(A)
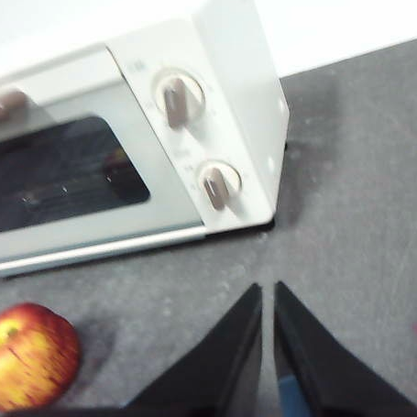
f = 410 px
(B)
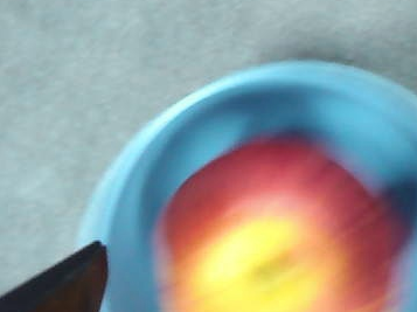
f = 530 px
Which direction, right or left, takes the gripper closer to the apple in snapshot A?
left
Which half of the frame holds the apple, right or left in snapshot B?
right
